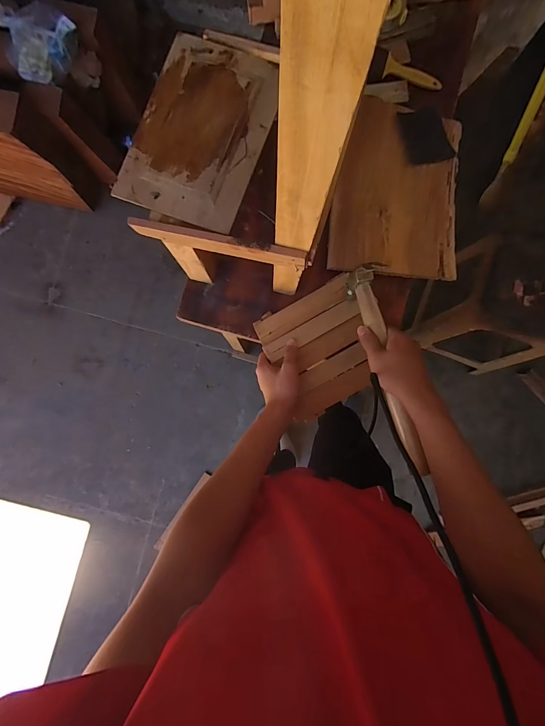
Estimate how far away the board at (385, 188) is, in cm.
60.2
